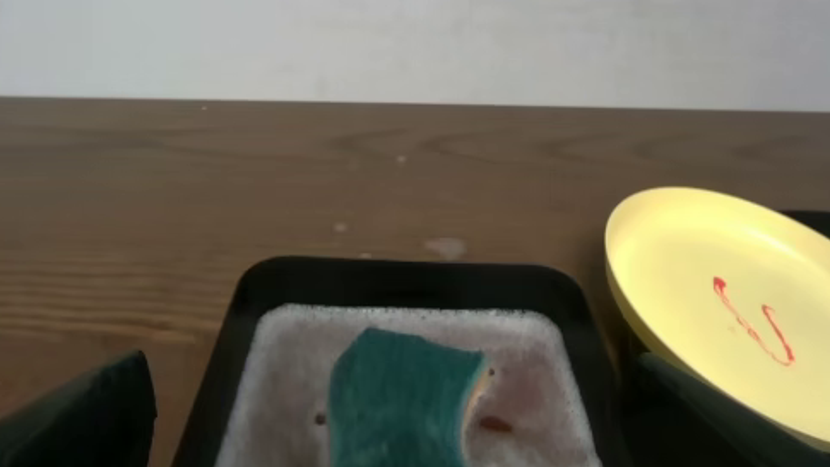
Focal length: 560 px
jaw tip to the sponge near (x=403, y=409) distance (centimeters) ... 16.4
